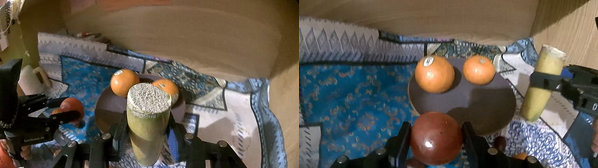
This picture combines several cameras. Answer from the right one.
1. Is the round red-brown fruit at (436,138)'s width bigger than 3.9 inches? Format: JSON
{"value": false}
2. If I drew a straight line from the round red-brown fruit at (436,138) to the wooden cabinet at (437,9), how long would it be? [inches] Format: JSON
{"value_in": 10.8}
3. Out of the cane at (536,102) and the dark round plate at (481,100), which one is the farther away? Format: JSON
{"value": "dark round plate"}
